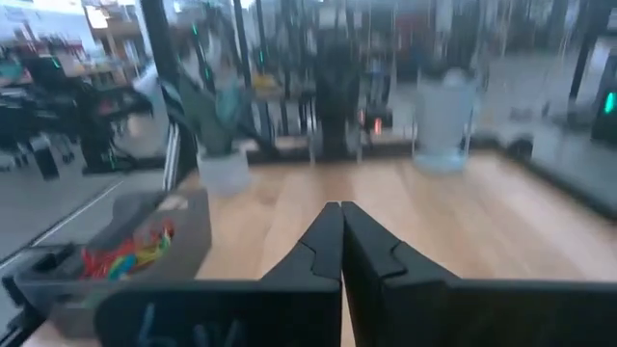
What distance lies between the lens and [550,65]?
3.548m

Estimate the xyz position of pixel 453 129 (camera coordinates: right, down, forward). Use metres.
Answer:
(0.293, -0.088, 0.627)

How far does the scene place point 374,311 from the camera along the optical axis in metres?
0.070

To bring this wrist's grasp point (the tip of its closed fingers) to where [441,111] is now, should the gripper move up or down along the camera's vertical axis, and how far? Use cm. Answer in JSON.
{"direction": "up", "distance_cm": 14.0}

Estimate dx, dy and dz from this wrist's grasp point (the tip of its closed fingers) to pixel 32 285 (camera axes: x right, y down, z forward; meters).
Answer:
(-0.263, 0.085, 0.176)

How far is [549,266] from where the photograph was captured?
1.191 feet

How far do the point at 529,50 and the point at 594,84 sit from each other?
74.8 cm

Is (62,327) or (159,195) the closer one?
(62,327)

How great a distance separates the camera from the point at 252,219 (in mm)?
522

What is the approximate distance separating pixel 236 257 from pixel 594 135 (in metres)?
3.919

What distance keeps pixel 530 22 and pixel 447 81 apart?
3879 mm

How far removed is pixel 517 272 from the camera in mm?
359

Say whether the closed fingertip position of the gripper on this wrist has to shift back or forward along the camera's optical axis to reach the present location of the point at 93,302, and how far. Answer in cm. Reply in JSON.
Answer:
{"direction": "forward", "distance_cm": 18.2}

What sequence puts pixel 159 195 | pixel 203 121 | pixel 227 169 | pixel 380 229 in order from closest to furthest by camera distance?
pixel 380 229 < pixel 159 195 < pixel 203 121 < pixel 227 169

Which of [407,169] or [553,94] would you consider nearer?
[407,169]

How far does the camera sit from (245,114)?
0.708 meters

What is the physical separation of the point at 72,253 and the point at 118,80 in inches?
20.76

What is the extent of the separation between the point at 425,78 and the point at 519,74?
12.652ft

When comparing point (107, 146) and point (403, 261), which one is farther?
point (107, 146)

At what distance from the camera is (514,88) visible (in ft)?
12.040

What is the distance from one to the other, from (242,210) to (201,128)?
162mm

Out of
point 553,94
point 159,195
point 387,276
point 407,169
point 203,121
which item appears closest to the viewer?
point 387,276

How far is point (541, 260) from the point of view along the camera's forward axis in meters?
0.373

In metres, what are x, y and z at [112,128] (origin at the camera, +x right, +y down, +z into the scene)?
(-0.468, -0.107, 0.746)

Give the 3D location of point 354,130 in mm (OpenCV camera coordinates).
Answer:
(109, -99, 729)

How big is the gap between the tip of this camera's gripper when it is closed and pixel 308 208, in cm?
43.4

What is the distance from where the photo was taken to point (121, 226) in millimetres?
466
